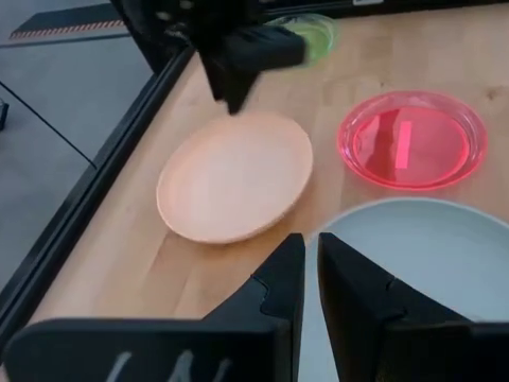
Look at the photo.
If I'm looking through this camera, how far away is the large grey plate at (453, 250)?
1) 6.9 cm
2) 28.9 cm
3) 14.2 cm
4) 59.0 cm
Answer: 2
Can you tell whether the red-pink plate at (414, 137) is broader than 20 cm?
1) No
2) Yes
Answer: 1
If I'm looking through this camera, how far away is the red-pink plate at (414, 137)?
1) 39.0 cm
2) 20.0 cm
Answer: 1
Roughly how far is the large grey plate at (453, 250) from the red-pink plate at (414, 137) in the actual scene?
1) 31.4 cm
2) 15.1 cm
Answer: 2
